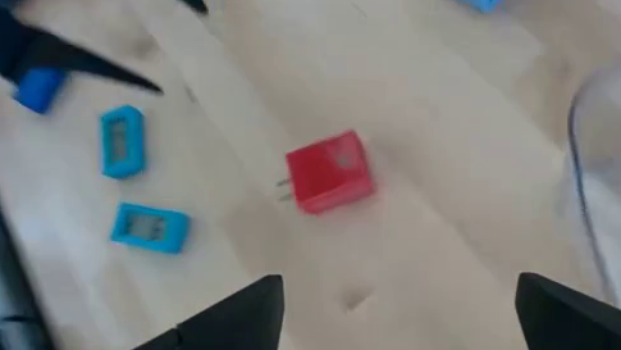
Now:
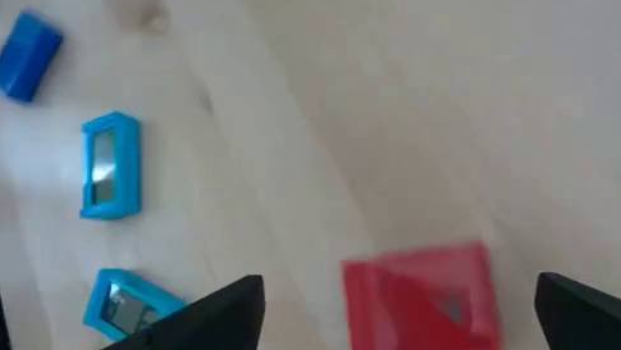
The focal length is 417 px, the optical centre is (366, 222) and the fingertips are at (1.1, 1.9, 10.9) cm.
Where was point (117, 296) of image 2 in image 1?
[134, 218]
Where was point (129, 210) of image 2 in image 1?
[138, 167]
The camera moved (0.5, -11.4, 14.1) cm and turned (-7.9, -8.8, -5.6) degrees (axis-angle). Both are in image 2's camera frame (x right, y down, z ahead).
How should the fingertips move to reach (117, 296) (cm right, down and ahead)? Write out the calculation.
Match in image 1: (134, 218)
Lens distortion: small
With the camera's turn undone = (134, 218) rotated by (7.9, 8.8, 5.6) degrees = (213, 144)
Parallax in y = 144 - 296 = -152 px
Pixels from centre = 144 - 222 = -78 px
Depth = (focal length * move down - pixels from centre * move ahead) / parallax = (417 * (-11.4) - (-78) * 14.1) / (-152) = (-4753.8 - (-1099.8)) / (-152) = -3654 / (-152) = 24.0 cm
Right of the camera ≈ -14.5 cm
Down from the camera ≈ 4.3 cm
From the fingertips = (right, down, depth) - fingertips = (-14.5, 4.3, 24.0) - (1.1, 1.9, 10.9) = (-15.6, 2.4, 13.1) cm
Is that point where the fingertips would close? no
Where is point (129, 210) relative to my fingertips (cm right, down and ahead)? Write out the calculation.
Match in image 1: (138, 167)
Lens distortion: small
With the camera's turn undone = (138, 167) rotated by (7.9, 8.8, 5.6) degrees = (219, 94)
Parallax in y = 94 - 210 = -116 px
Pixels from centre = 94 - 222 = -128 px
Depth = (focal length * move down - pixels from centre * move ahead) / parallax = (417 * (-11.4) - (-128) * 14.1) / (-116) = (-4753.8 - (-1804.8)) / (-116) = -2949 / (-116) = 25.4 cm
Right of the camera = (x - centre x) * depth / focal length = (129 - 366) * 25.4 / 417 = -14.4 cm
Down from the camera = (y - centre y) * depth / focal length = (210 - 222) * 25.4 / 417 = -0.7 cm
From the fingertips = (right, down, depth) - fingertips = (-14.4, -0.7, 25.4) - (1.1, 1.9, 10.9) = (-15.5, -2.6, 14.5) cm
Is that point where the fingertips would close? no
